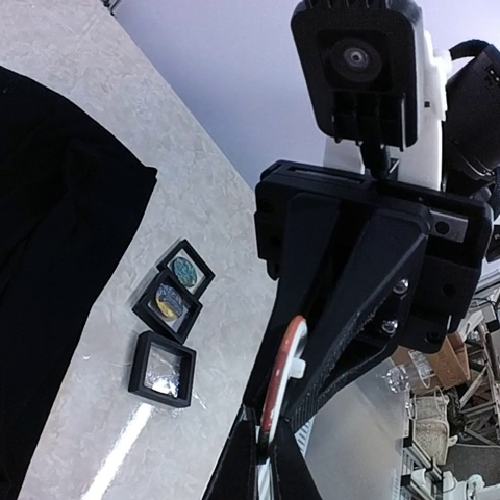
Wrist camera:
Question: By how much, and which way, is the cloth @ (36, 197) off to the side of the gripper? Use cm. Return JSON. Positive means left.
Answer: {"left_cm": 23.0}

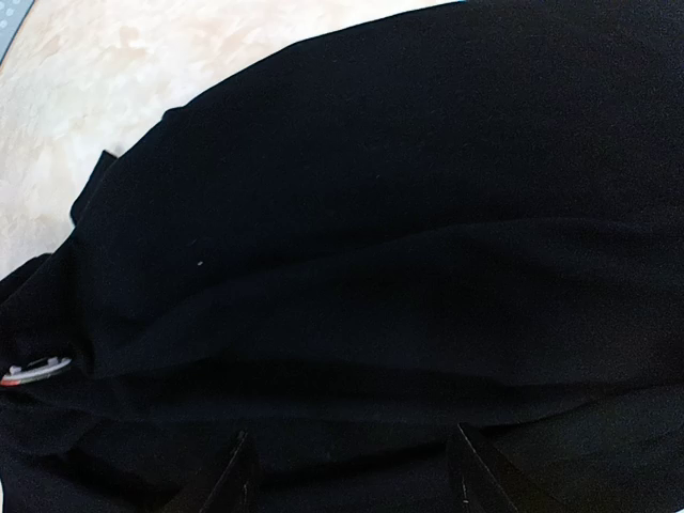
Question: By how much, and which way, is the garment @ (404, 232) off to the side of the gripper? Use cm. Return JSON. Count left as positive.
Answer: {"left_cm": -2.5}

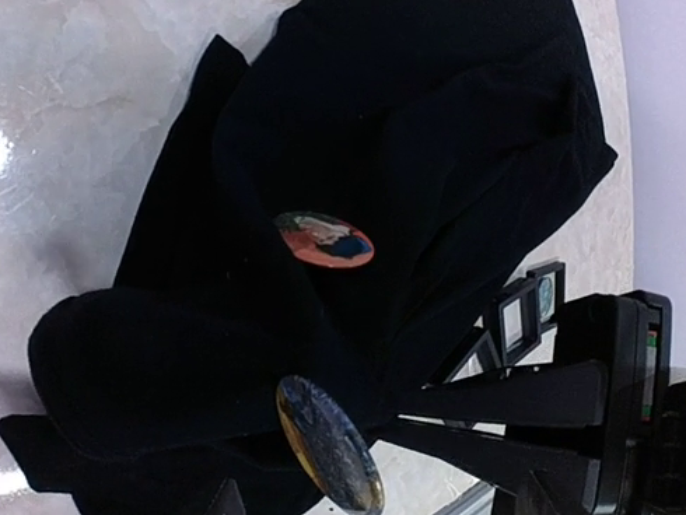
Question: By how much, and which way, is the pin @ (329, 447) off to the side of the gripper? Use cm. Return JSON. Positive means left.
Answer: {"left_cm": 1.0}

